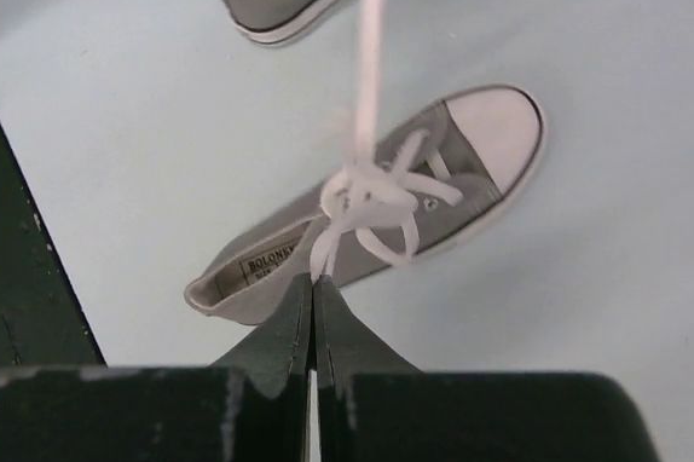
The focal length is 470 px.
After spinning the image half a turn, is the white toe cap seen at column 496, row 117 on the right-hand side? no
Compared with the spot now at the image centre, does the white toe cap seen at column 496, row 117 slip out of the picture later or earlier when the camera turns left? earlier
